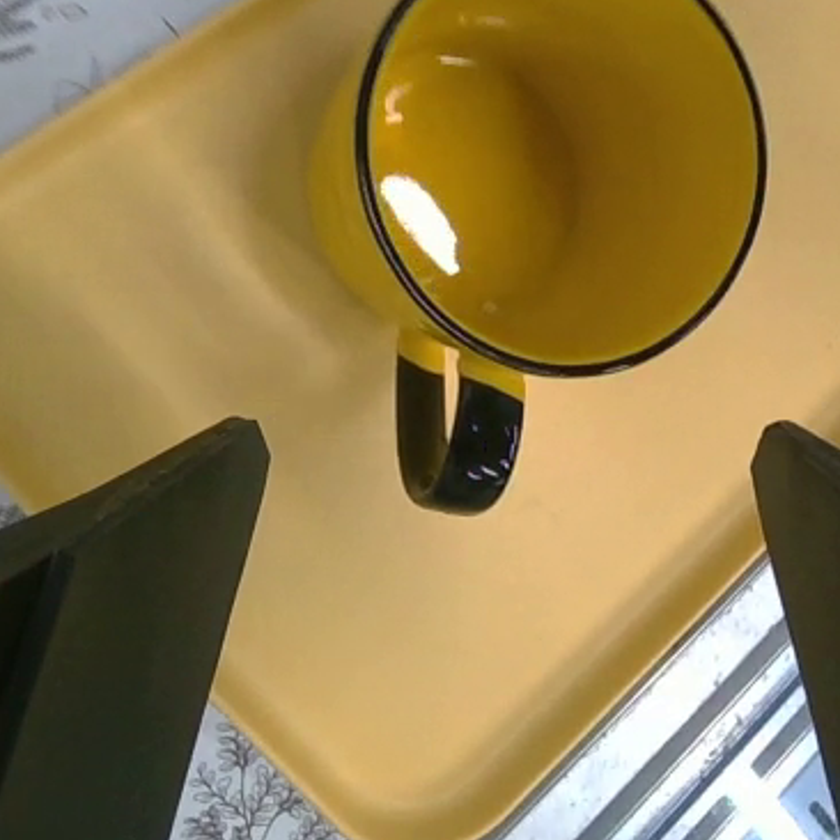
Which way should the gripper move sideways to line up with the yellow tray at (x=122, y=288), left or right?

left

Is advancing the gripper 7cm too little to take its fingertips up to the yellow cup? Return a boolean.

True

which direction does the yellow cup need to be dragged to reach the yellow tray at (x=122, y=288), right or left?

left

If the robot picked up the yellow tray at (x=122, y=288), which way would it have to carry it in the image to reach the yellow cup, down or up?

up

